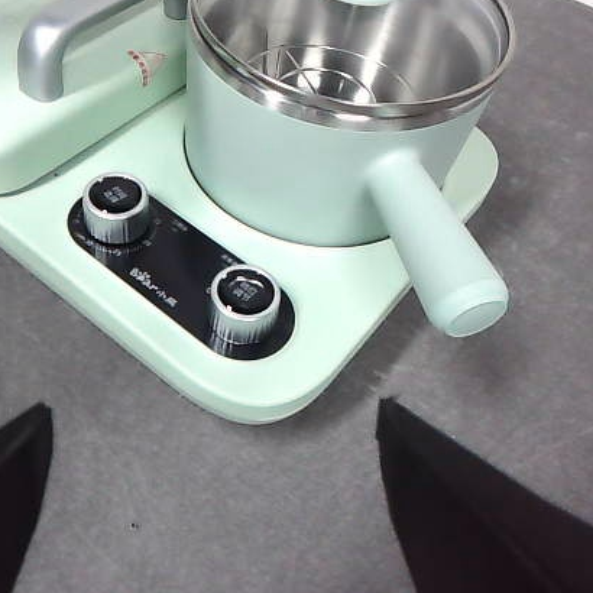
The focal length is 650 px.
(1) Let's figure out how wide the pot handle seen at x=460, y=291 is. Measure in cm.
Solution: ~3 centimetres
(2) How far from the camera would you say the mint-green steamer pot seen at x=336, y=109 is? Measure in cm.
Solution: ~28 centimetres
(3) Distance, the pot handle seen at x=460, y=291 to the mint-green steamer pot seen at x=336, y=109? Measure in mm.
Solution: ~91 millimetres
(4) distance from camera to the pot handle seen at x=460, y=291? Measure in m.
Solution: ~0.25 metres
